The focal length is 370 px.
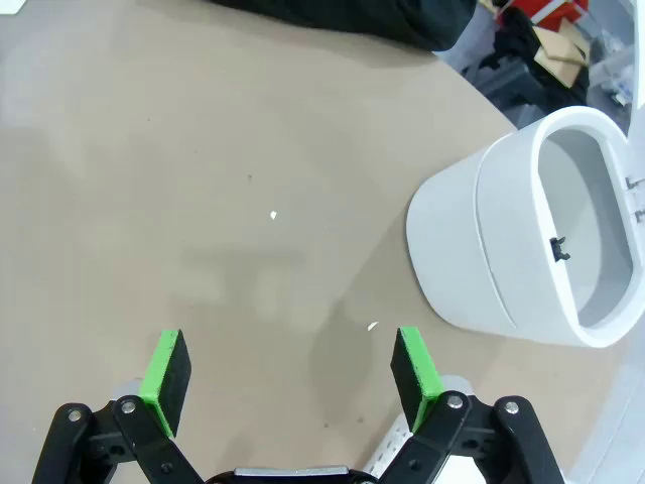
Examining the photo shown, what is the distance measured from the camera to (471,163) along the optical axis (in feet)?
0.716

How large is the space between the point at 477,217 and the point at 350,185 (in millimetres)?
106

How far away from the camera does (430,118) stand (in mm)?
291

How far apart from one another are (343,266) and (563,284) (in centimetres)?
15.1

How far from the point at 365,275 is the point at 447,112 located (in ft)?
0.541

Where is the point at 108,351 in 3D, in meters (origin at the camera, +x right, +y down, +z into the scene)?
(-0.148, 0.070, 0.216)

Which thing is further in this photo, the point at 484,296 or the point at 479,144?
the point at 479,144

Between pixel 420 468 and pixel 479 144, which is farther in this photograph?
pixel 479 144

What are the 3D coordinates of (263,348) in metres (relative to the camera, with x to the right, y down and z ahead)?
(-0.040, 0.067, 0.242)

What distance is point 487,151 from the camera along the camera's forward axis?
0.661 feet

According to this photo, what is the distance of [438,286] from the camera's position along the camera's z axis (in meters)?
0.246

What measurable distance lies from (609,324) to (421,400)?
0.488ft

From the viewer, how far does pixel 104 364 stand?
0.704 feet

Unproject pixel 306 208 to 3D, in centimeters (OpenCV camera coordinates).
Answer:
(-1.1, -3.0, 25.8)

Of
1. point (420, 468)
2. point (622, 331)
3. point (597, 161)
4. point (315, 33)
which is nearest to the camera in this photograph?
point (420, 468)

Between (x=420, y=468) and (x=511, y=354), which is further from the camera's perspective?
(x=511, y=354)

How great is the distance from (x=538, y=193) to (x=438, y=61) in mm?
218

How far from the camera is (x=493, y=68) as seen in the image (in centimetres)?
127.0

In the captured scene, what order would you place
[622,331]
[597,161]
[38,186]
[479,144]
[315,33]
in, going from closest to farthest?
[622,331] → [597,161] → [38,186] → [315,33] → [479,144]

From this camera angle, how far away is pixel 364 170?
0.889ft

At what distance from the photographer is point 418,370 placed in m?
0.112

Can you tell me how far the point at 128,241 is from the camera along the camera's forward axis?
0.227 m

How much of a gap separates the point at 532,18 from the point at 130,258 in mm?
1827
